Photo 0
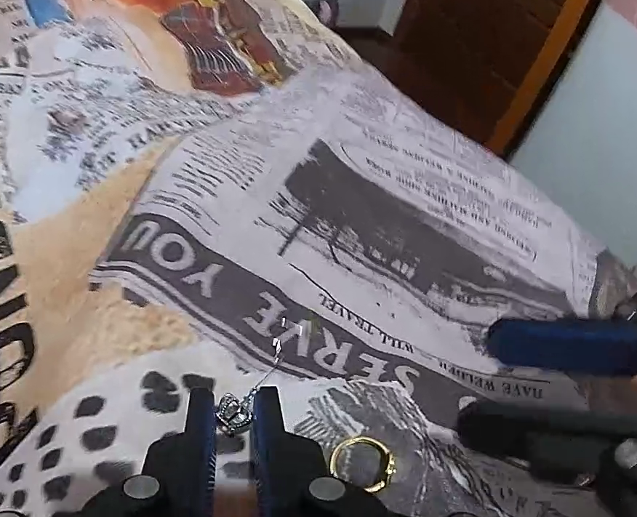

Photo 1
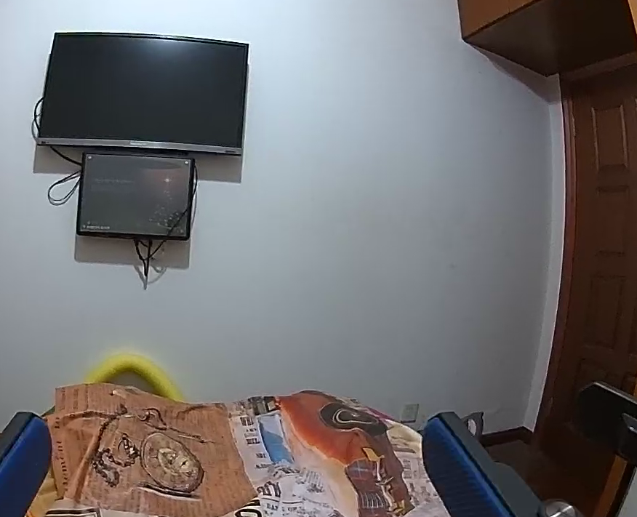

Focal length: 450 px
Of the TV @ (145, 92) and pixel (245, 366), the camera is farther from pixel (245, 366).
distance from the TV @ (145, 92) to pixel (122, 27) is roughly 33.1 centimeters
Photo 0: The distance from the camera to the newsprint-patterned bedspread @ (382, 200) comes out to 24.1 centimeters.
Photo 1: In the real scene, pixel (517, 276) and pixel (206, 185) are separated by 156.6 centimeters, point to point.
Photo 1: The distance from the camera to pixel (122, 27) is 141.4 centimeters.
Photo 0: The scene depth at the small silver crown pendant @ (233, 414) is 12.0 centimeters.
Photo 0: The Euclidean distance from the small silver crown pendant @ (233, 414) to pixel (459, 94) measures 198.3 centimeters.
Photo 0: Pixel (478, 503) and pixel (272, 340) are 8.6 centimeters apart.
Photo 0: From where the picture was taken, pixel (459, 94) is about 182.3 centimeters away.
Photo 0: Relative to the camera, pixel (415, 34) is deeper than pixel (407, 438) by 175.2 centimeters.
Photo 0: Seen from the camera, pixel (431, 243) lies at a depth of 23.0 centimeters.
